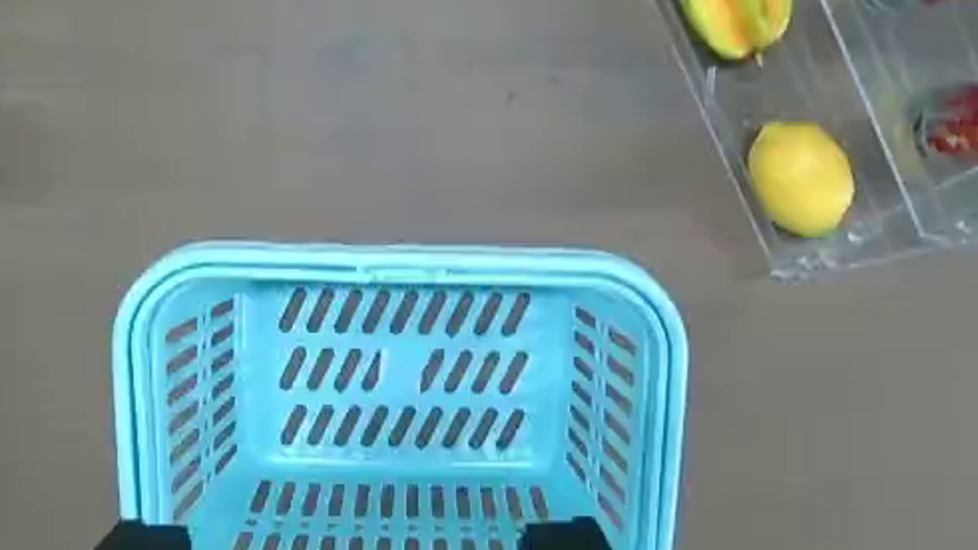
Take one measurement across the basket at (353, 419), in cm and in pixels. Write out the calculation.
Actual size ≈ 32.0 cm
Opposite edges: (118, 437), (679, 448)
Size in pixels = √((679 - 118)² + (448 - 437)²) = 561 px
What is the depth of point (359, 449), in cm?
62.6
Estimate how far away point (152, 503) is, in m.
0.455
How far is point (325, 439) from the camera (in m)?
0.625
